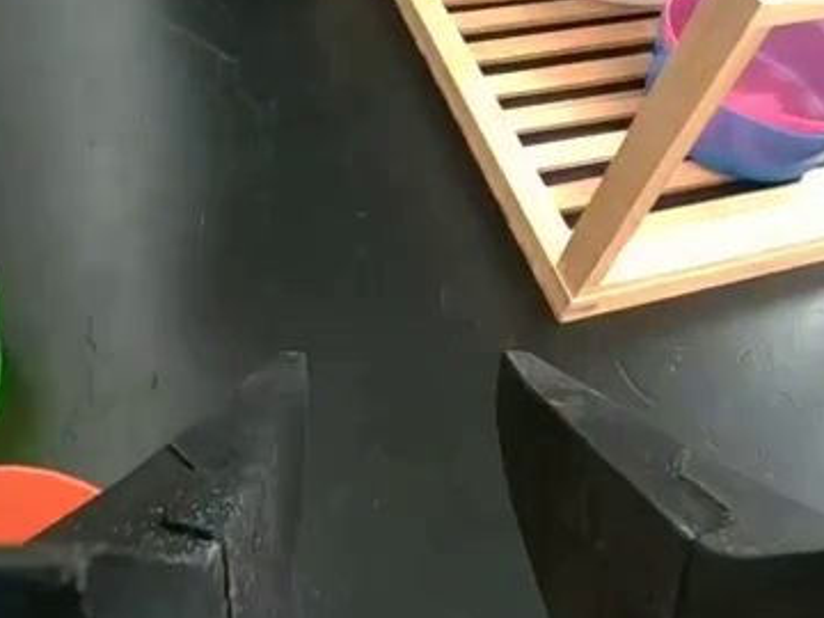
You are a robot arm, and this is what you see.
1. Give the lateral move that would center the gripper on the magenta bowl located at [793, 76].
The horizontal offset in the image from the tool tip to the magenta bowl located at [793, 76] is 23.0 centimeters right.
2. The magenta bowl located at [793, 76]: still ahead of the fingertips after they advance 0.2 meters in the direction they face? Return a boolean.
true
